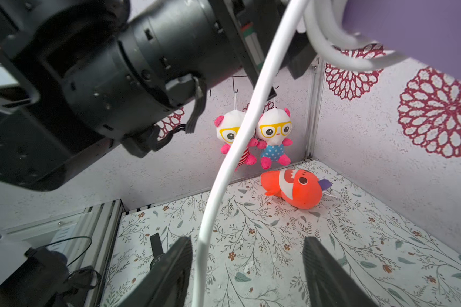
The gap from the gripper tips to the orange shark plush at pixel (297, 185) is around 404 mm.
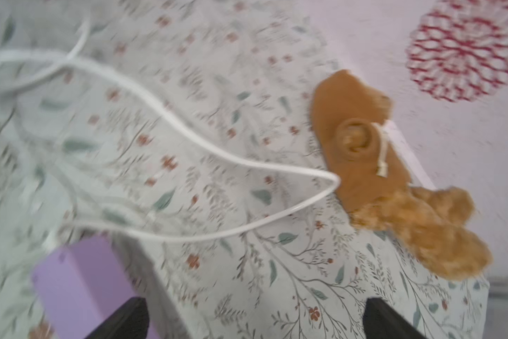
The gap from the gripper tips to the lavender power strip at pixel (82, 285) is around 127 mm.
